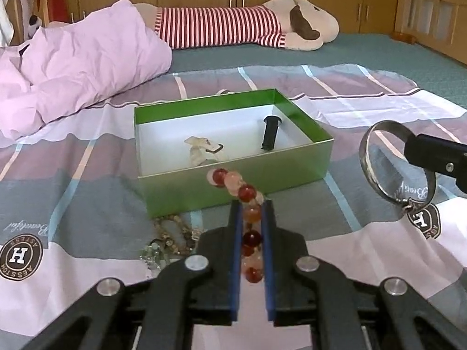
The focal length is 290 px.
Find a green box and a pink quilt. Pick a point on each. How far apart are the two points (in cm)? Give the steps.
Green box: pixel (173, 187), depth ~ 33.9 cm
Pink quilt: pixel (73, 66), depth ~ 58.7 cm
Difference in the image plane ~ 41.1 cm
Depth difference = 58.7 - 33.9 = 24.8 cm
Straight-line distance = sqrt(difference in the image plane**2 + depth difference**2) = sqrt(41.1**2 + 24.8**2) = 48.0 cm
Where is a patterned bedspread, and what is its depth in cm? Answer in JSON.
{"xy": [62, 185], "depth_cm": 37.3}
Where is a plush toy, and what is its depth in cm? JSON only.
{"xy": [289, 22], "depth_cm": 110.8}
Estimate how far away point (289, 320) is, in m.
0.062
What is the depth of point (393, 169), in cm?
41.7
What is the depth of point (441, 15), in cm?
123.2
